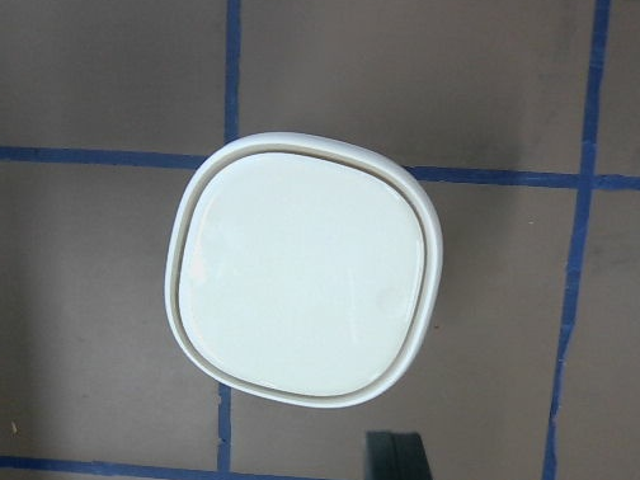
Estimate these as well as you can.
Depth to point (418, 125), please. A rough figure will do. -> The camera is 396 mm from point (418, 125).
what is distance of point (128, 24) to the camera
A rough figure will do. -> 404 mm or so.
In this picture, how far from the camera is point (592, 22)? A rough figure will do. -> It's 376 mm away.
